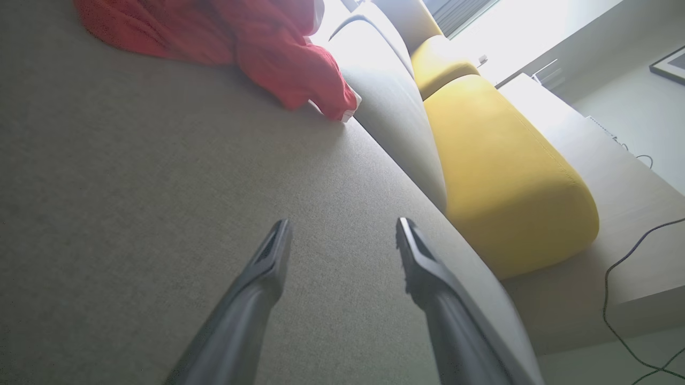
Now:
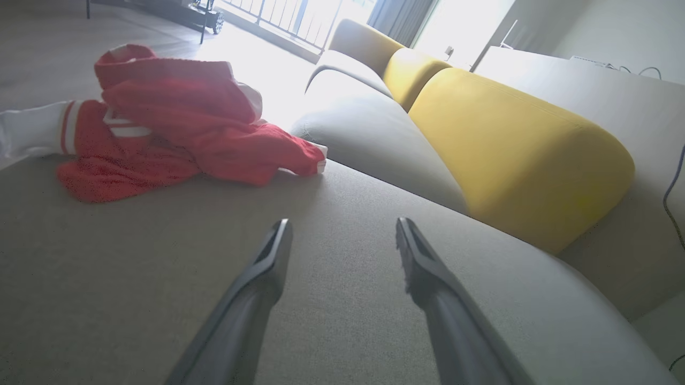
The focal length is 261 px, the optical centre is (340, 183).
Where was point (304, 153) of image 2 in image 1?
[343, 94]
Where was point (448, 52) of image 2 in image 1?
[481, 60]
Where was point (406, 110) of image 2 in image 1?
[423, 98]
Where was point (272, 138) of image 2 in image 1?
[323, 62]
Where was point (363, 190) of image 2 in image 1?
[375, 156]
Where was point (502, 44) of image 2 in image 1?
[533, 75]
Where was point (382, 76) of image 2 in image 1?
[411, 55]
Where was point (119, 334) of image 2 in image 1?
[109, 207]
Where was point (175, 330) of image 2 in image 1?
[174, 225]
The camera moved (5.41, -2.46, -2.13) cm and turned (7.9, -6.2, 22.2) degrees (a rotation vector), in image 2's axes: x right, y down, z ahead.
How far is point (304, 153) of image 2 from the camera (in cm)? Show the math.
Match in image 1: (343, 94)
Lens distortion: small
With the camera's turn undone = (343, 94) rotated by (-7.9, 6.2, -22.2) degrees = (344, 132)
Parallax in x = 344 - 304 = 40 px
Pixels from centre = 344 - 340 = 4 px
Depth = (focal length * move right - pixels from centre * move ahead) / parallax = (261 * 5.41 - 4 * (-2.13)) / 40 = (1412.01 - (-8.52)) / 40 = 1420.53 / 40 = 35.5 cm
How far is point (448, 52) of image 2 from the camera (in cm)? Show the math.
Match in image 1: (481, 60)
Lens distortion: small
With the camera's turn undone = (481, 60) rotated by (-7.9, 6.2, -22.2) degrees = (457, 48)
Parallax in x = 457 - 448 = 9 px, too small to triangulate
Depth ~ 195.1 cm
